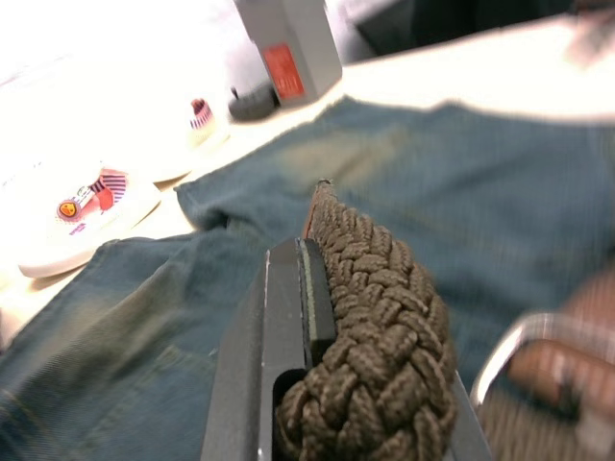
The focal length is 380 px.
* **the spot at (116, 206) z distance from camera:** 0.54 meters
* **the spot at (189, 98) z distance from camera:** 0.67 meters
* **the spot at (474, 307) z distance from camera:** 0.21 meters
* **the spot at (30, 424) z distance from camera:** 0.27 meters
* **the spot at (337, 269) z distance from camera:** 0.07 meters
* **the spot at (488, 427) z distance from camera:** 0.15 meters
